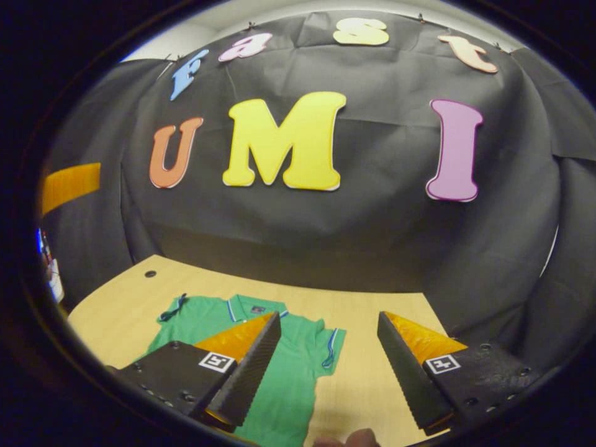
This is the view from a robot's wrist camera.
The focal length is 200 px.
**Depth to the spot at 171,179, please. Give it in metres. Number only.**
0.601

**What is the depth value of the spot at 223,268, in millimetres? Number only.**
679

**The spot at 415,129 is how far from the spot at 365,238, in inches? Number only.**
13.5

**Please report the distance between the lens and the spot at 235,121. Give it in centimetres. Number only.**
50.6

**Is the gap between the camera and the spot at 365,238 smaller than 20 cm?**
No

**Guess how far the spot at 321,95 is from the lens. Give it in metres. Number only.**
0.423

